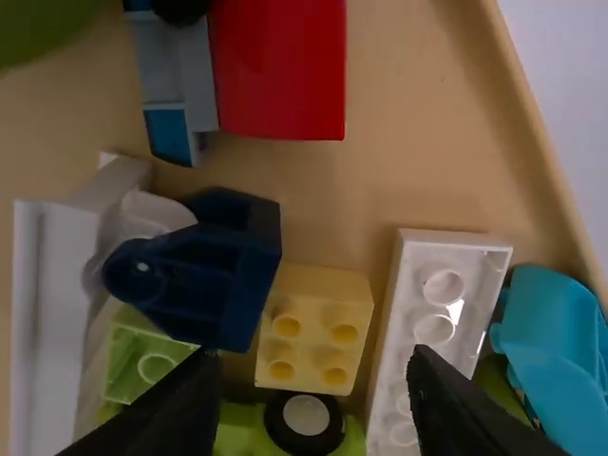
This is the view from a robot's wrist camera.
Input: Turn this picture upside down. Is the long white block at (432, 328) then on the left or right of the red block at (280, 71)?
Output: Left.
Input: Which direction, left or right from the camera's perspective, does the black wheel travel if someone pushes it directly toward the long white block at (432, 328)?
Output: Right.
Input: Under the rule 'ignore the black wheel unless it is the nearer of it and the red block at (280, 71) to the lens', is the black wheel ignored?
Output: Yes.
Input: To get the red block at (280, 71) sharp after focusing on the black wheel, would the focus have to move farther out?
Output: No.
